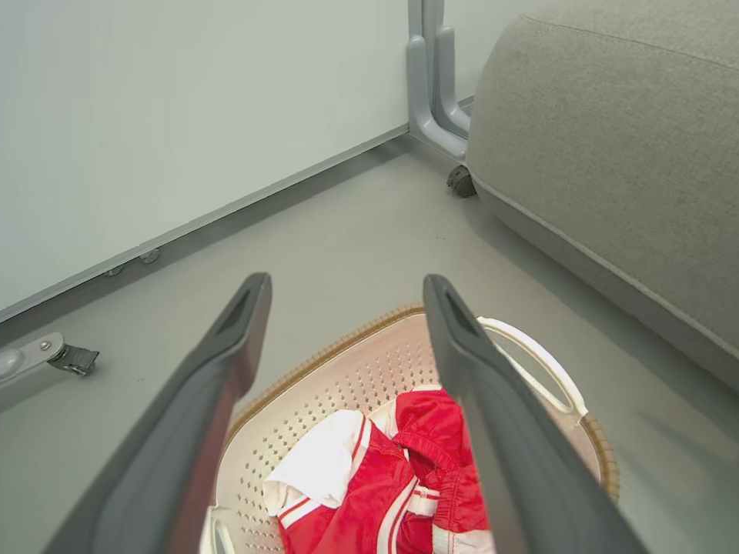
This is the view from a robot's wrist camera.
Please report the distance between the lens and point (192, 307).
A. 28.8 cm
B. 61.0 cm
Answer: B
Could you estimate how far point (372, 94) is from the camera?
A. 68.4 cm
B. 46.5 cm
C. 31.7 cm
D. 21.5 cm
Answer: A
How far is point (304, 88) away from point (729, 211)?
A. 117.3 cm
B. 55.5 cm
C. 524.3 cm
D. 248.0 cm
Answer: B
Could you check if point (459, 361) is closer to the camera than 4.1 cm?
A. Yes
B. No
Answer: B
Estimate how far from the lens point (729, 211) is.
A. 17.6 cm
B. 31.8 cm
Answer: B
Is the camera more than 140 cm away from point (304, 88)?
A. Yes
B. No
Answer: B
